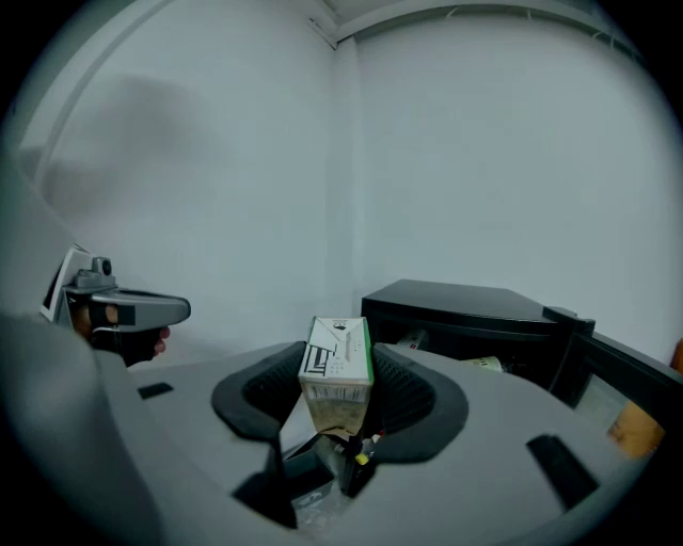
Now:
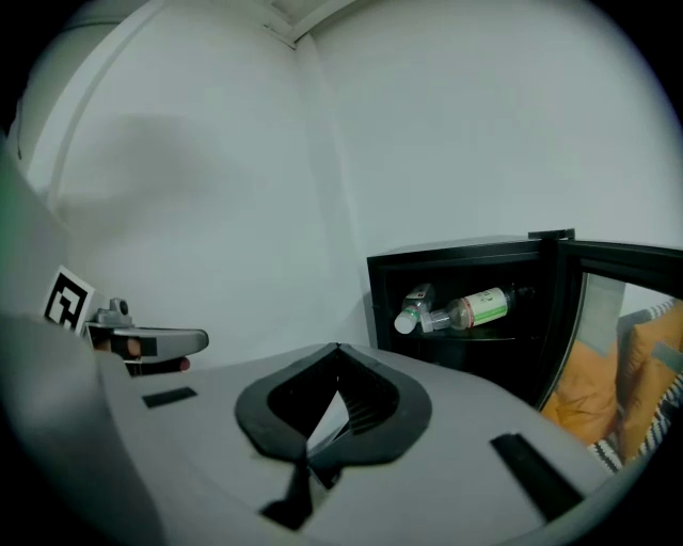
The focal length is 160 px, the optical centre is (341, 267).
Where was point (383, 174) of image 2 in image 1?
[399, 198]
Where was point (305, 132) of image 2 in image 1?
[327, 136]
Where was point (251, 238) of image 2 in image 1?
[243, 240]
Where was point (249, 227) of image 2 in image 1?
[243, 228]
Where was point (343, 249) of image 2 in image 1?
[340, 267]
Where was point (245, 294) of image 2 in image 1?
[226, 300]
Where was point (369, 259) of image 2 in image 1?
[364, 300]
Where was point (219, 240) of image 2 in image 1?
[207, 237]
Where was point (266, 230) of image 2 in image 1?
[261, 234]
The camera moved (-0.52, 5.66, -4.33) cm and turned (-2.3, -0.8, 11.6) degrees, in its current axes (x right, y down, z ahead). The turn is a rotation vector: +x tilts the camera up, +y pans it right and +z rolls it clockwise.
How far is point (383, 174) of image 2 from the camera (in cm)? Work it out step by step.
Same point in image 1: (399, 198)
Lens distortion: too large to triangulate
Depth by eye ≈ 59.6 cm
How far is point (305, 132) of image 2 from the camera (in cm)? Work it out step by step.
Same point in image 1: (327, 136)
Lens distortion: too large to triangulate
Depth by eye ≈ 69.0 cm
